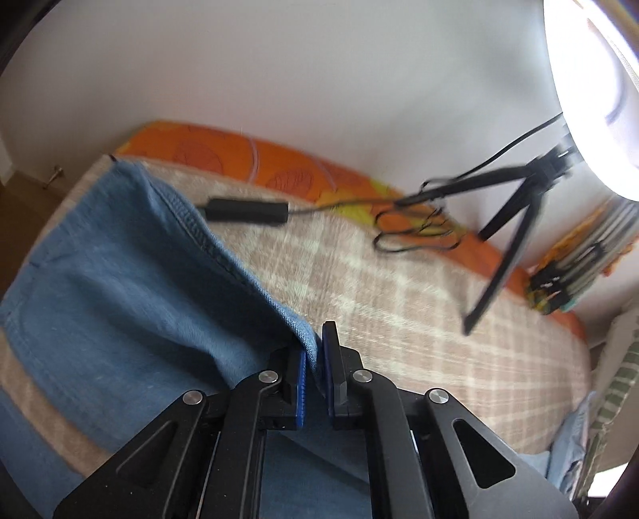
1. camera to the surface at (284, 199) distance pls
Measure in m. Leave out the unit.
0.203
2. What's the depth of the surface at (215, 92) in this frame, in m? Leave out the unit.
0.226
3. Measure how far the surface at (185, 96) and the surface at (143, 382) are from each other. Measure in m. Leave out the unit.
0.323
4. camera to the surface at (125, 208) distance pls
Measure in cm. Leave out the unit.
12.5
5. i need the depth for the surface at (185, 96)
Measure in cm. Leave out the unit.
23.0
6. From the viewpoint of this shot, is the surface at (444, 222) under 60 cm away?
Yes.
